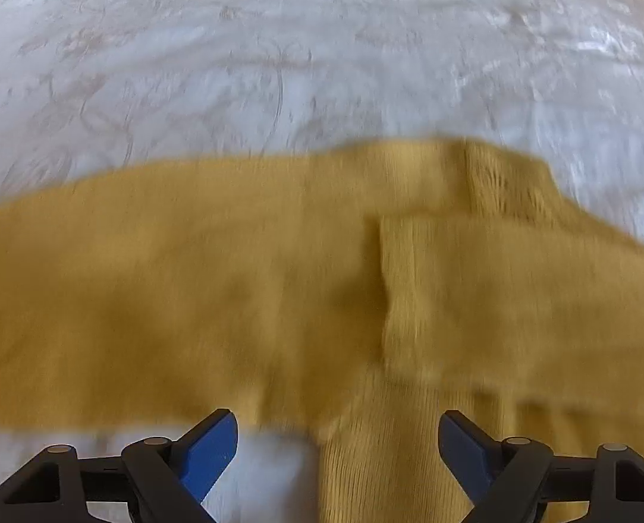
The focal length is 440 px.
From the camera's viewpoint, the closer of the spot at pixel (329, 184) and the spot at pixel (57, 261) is the spot at pixel (57, 261).
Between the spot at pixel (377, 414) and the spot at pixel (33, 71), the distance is 34.1 centimeters.
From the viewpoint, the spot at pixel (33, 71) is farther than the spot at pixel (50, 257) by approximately 9.2 centimeters.
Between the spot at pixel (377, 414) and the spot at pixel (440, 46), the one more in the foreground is the spot at pixel (377, 414).
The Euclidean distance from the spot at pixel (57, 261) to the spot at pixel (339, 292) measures 12.8 centimeters.
